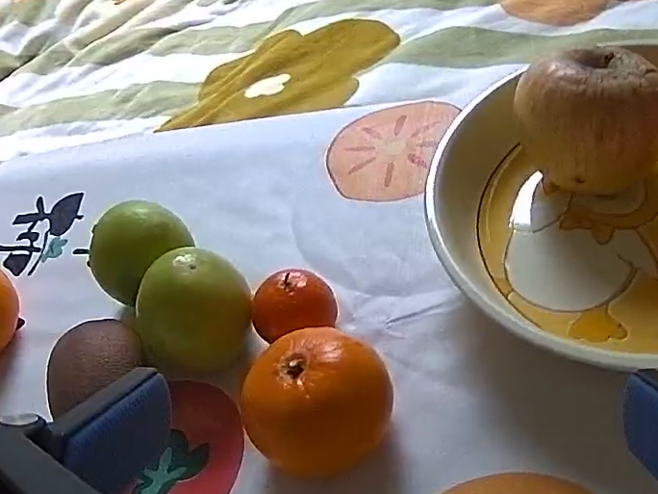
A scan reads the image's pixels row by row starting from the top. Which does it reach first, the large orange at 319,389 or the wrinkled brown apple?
the wrinkled brown apple

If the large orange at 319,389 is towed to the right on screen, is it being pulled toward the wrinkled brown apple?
yes

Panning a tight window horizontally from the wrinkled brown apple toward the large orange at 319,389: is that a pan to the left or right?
left

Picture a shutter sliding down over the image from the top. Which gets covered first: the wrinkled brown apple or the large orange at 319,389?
the wrinkled brown apple

